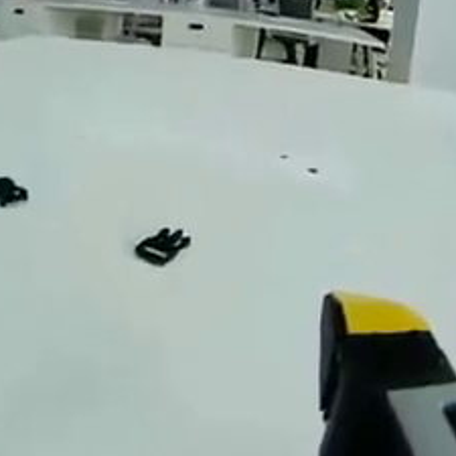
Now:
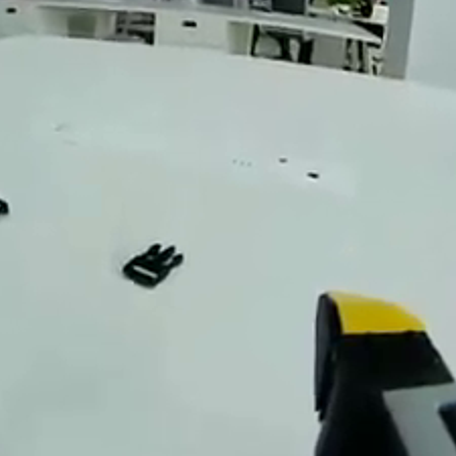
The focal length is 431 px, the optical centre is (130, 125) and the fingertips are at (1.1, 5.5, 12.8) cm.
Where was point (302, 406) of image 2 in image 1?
[306, 405]
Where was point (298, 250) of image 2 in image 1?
[300, 244]
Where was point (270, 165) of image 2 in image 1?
[272, 161]
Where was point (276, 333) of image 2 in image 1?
[279, 324]
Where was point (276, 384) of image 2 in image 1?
[279, 379]
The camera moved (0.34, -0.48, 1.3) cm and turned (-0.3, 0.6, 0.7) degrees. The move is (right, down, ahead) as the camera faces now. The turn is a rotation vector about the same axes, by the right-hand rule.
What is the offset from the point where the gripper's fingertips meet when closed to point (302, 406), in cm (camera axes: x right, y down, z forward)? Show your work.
In image 1: (306, 405)
Lens distortion: too large to triangulate
Depth ≈ 14.2 cm
Right of the camera ≈ 7.2 cm
Down from the camera ≈ 11.8 cm
Offset = (right, down, depth) - fingertips = (7.2, 11.8, 14.2) - (1.1, 5.5, 12.8) = (6.1, 6.3, 1.4) cm
Would the fingertips close on that exact spot? no
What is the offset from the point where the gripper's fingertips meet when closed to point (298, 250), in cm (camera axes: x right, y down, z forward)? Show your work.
In image 1: (300, 244)
Lens distortion: too large to triangulate
Depth ≈ 24.5 cm
Right of the camera ≈ 10.4 cm
Down from the camera ≈ 7.7 cm
Offset = (right, down, depth) - fingertips = (10.4, 7.7, 24.5) - (1.1, 5.5, 12.8) = (9.3, 2.2, 11.7) cm
Would the fingertips close on that exact spot? no
